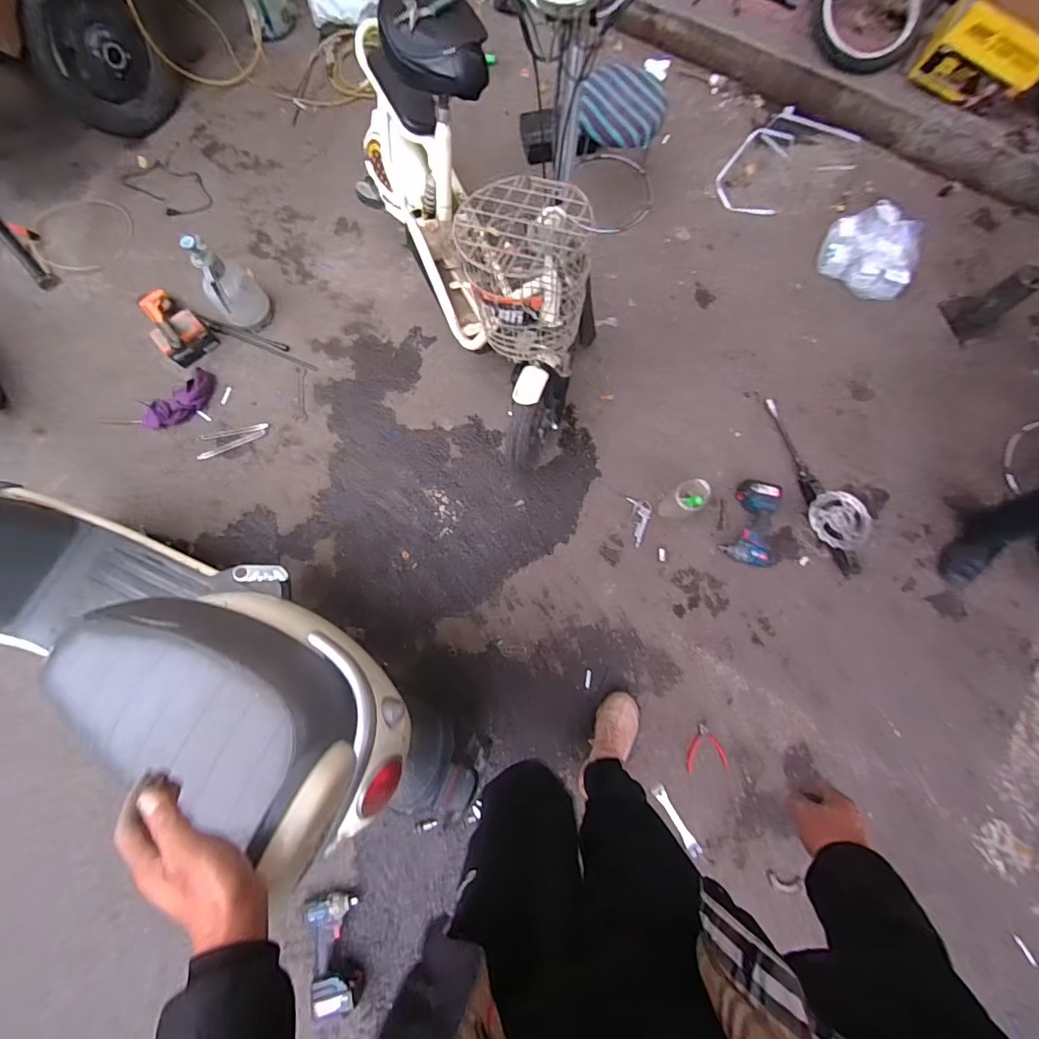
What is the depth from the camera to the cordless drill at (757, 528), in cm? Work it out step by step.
Opposite edges: (758, 480), (747, 565)
Real size across the line of sight ≈ 26.8 cm
Apparent size = √((758 - 747)² + (565 - 480)²) = 86 px
Focal length ≈ 470 px
Depth = focal length × real size / apparent size = 470 × 26.8 / 86 = 146.5 cm
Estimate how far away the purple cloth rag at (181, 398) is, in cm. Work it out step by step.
Opposite edges: (147, 428), (215, 378)
Real size across the line of sight ≈ 28.2 cm
Apparent size = √((215 - 147)² + (428 - 378)²) = 84 px
Depth = focal length × real size / apparent size = 470 × 28.2 / 84 = 157.8 cm
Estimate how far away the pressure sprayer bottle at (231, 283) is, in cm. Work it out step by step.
Opposite edges: (185, 235), (261, 330)
Real size across the line of sight ≈ 38.8 cm
Apparent size = √((261 - 185)² + (330 - 235)²) = 122 px
Depth = focal length × real size / apparent size = 470 × 38.8 / 122 = 149.5 cm
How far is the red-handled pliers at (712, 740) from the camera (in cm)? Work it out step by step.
Opposite edges: (699, 723), (728, 769)
Real size across the line of sight ≈ 15.6 cm
Apparent size = √((728 - 699)² + (769 - 723)²) = 54 px
Depth = focal length × real size / apparent size = 470 × 15.6 / 54 = 135.8 cm
